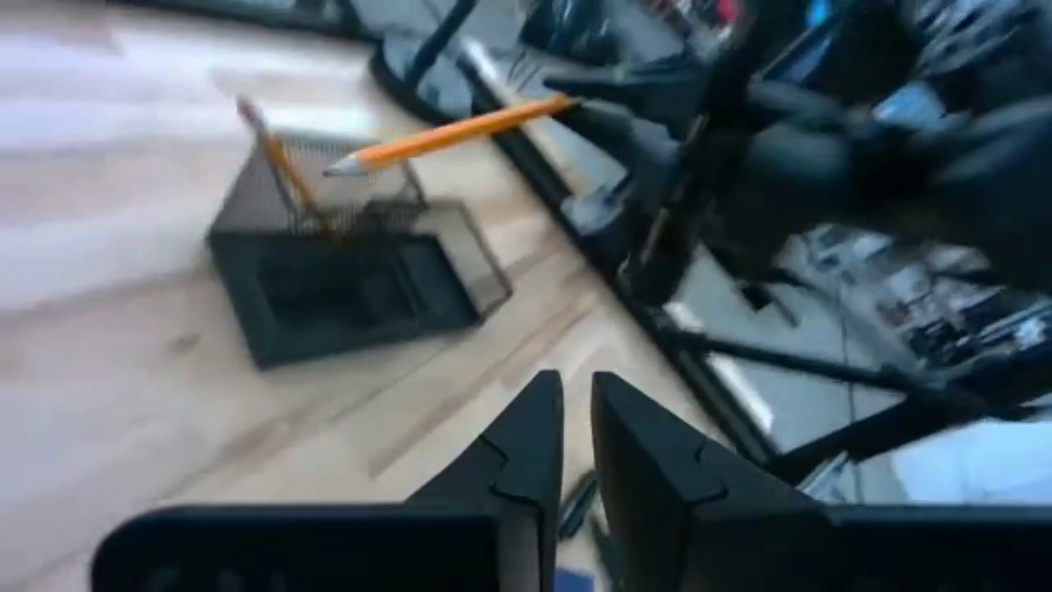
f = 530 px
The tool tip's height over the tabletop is 9.5 inches.
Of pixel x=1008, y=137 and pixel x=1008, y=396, pixel x=1008, y=137 is higher.
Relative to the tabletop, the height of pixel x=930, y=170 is 12.6 inches.
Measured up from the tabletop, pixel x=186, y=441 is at 0.0 inches.
